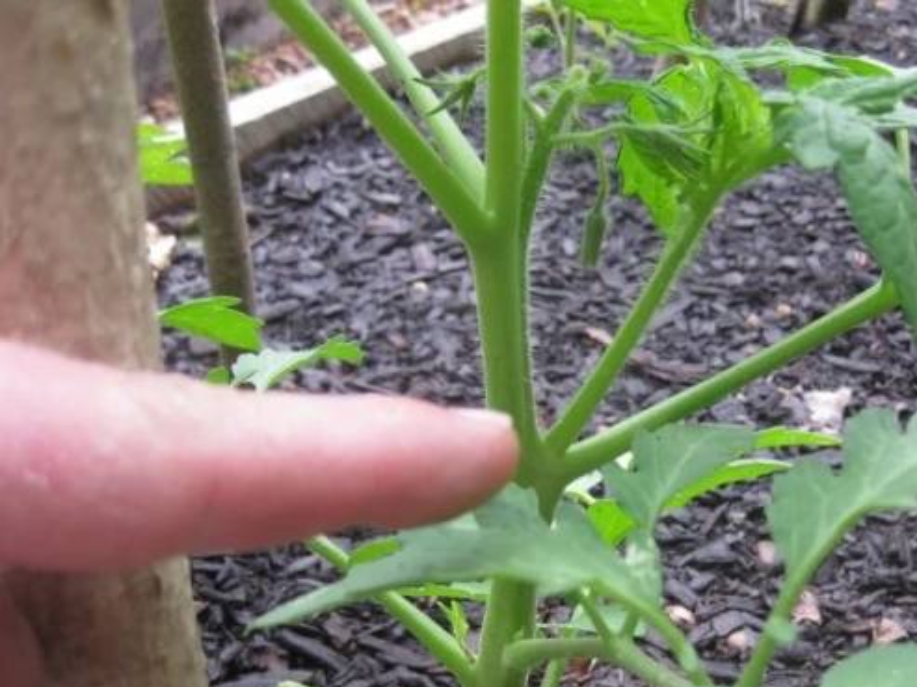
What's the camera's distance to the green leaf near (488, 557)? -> 0.346 metres
